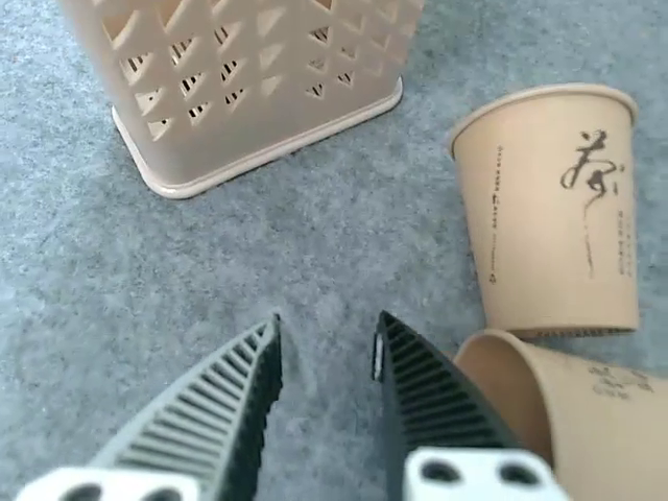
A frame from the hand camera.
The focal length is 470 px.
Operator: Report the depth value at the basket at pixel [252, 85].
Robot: Around 18.6 cm
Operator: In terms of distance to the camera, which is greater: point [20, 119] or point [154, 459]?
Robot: Point [20, 119]
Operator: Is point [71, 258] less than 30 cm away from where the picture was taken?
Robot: Yes
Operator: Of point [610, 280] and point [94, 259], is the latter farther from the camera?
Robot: Yes
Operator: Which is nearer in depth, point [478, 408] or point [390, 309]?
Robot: Point [478, 408]
